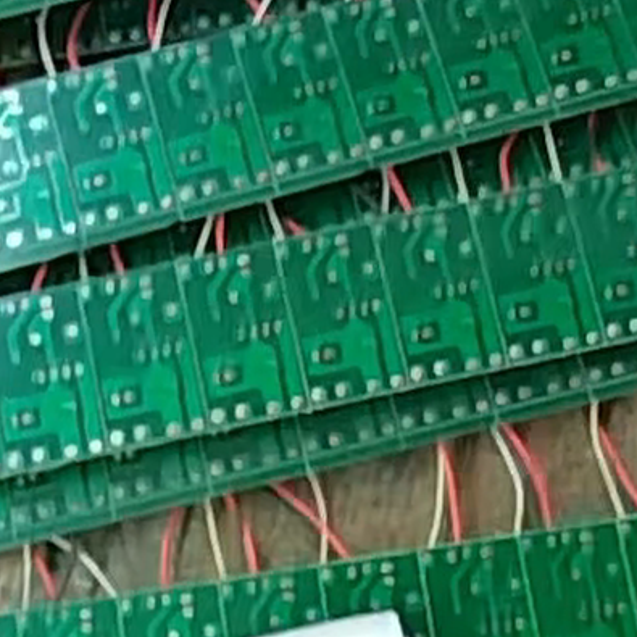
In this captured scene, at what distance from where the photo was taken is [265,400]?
0.851 feet

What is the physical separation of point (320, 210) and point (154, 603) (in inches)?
3.53

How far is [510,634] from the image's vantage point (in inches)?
10.23

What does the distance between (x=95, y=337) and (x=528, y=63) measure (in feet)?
0.354

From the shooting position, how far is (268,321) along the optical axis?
10.34 inches

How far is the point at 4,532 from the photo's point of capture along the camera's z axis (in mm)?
265

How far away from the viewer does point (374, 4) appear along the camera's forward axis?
10.94 inches

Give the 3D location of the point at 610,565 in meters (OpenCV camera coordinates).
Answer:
(0.059, 0.050, 0.263)

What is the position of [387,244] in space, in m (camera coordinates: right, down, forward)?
(0.014, -0.015, 0.266)

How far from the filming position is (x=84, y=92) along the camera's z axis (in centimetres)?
27.3

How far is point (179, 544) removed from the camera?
279 mm

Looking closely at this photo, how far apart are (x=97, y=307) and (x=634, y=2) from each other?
5.19 inches

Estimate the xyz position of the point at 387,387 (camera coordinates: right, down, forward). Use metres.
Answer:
(0.014, 0.014, 0.261)

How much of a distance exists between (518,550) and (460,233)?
66 millimetres

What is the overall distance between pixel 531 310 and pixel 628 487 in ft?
0.150

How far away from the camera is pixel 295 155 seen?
10.68 inches

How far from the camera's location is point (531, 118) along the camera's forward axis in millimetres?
273

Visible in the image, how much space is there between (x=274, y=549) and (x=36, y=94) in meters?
0.109
